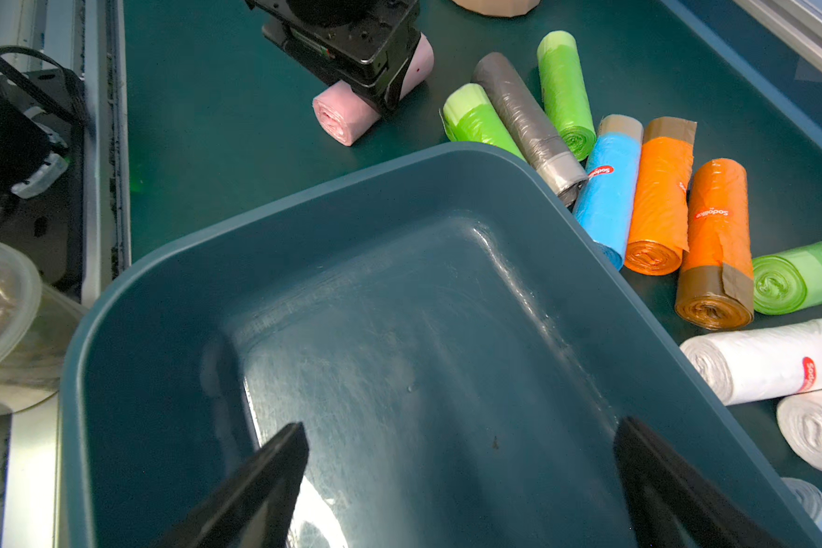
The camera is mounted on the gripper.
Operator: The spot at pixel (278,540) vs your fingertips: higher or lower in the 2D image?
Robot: lower
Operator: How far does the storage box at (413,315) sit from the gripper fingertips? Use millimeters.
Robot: 138 millimetres
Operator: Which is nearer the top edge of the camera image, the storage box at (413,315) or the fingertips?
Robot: the storage box at (413,315)
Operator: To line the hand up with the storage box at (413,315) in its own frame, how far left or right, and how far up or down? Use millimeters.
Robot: 31 millimetres left, then 43 millimetres down
